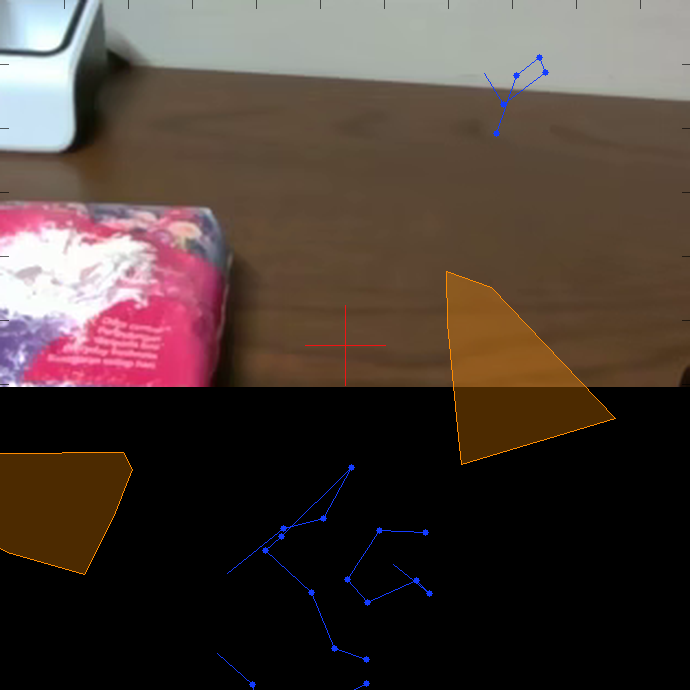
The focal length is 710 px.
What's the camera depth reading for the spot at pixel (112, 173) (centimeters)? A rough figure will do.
45 cm.
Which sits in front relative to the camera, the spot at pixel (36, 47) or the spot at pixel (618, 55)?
The spot at pixel (36, 47).
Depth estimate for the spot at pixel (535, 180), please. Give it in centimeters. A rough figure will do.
48 cm.
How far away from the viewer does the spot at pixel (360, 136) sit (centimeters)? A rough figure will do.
51 cm.
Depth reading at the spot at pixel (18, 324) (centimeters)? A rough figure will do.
25 cm.
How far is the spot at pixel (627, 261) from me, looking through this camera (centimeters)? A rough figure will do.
41 cm.
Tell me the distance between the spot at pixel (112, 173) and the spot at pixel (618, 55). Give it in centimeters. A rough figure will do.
41 cm.
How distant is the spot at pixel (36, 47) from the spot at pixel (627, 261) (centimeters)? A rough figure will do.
38 cm.
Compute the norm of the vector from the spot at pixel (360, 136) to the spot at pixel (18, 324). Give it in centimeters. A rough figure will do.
31 cm.
